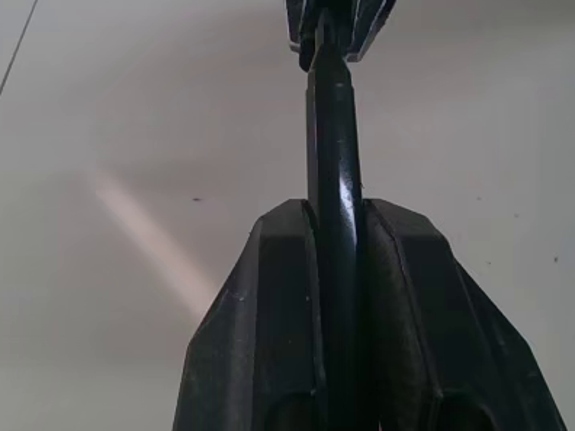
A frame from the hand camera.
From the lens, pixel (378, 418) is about 0.077m away.
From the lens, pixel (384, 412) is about 0.075m away.
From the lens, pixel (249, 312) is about 0.068m away.
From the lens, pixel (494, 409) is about 0.060m away.
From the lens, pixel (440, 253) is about 0.074m away.
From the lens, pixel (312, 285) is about 0.070m away.
